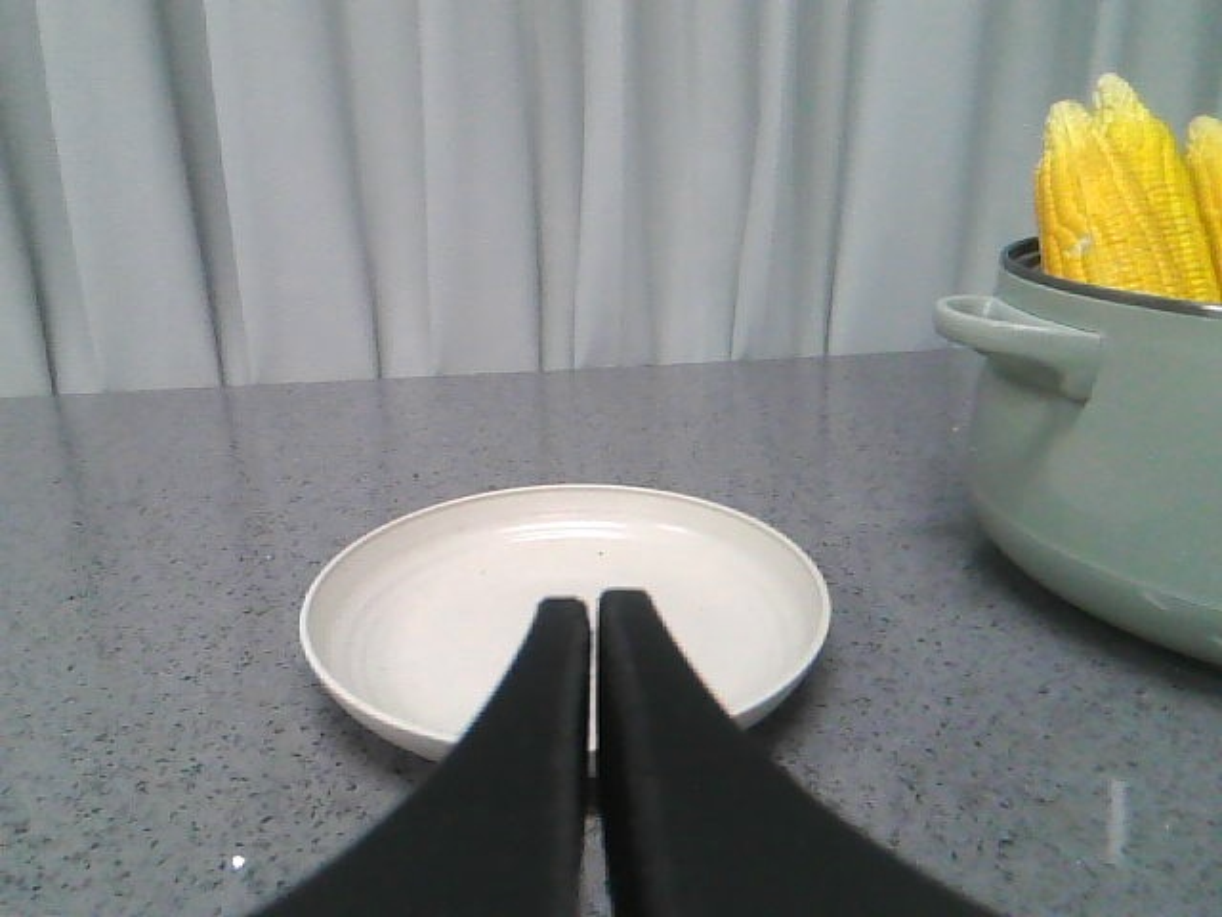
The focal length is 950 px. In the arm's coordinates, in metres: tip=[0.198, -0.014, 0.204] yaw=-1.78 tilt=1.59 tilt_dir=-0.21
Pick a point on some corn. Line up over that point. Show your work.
Corn: at (1117, 182)
Where the gripper would land: below the image
Offset right in the image ≈ 0.229 m
Offset up in the image ≈ 0.312 m
Image right, in the arm's axes = (cos(yaw), sin(yaw)) = (cos(-1.78), sin(-1.78)) = (-0.208, -0.978)
Image up, in the arm's axes = (-sin(yaw), cos(yaw)) = (0.978, -0.208)
Move = offset right × image right + offset up × image up = 0.229 × (-0.208, -0.978) + 0.312 × (0.978, -0.208) = (0.258, -0.289) m
Target = tip + move = (0.198, -0.014) + (0.258, -0.289) = (0.456, -0.303) m
Length of the move = √(0.258² + (-0.289)²) = 0.387 m
Lined up already (within 0.02 m)? 0.387 ≥ 0.02, so no
